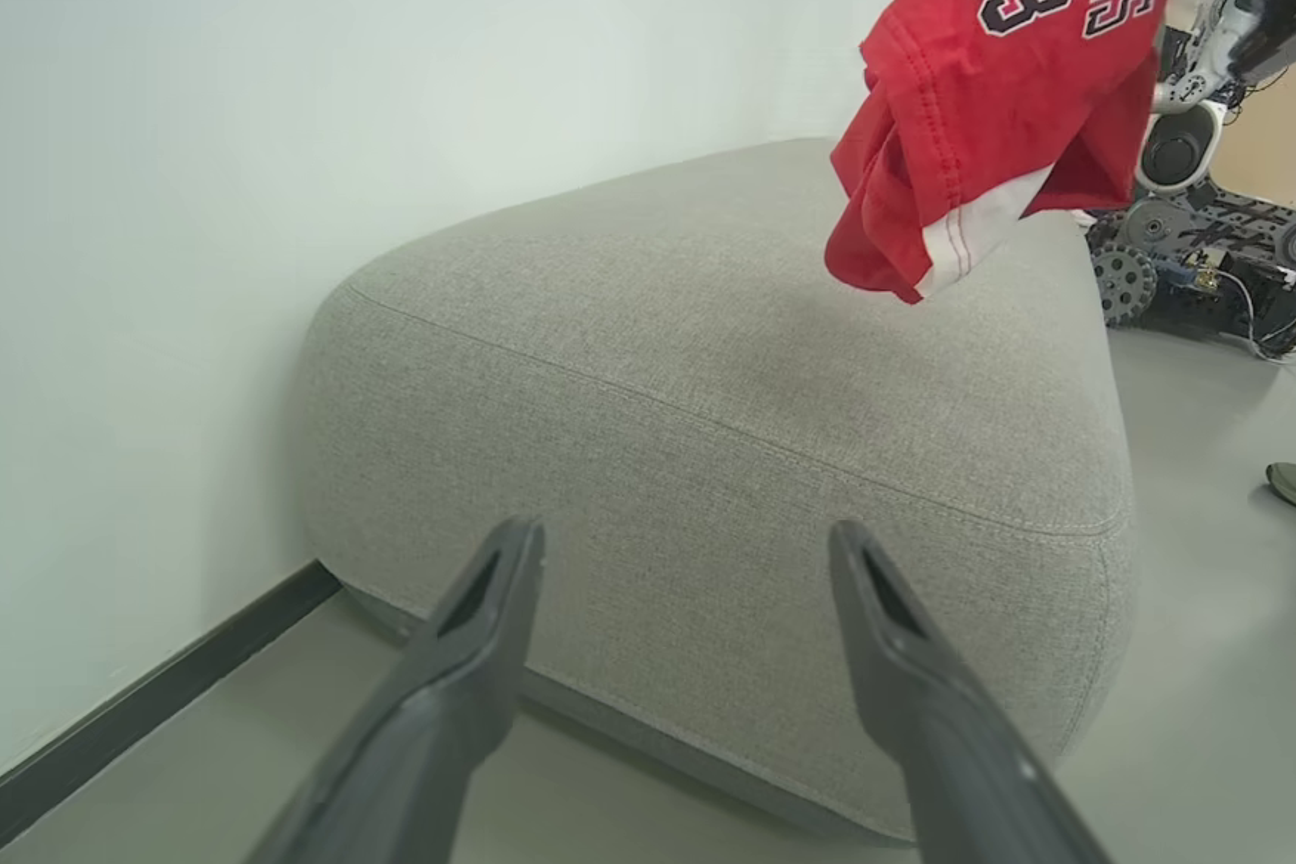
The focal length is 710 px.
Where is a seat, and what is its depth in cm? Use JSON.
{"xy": [733, 365], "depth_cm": 40.2}
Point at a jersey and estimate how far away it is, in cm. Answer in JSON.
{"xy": [984, 114], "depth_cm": 25.1}
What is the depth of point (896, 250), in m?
0.287
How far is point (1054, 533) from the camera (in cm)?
36.2
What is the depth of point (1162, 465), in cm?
122.6
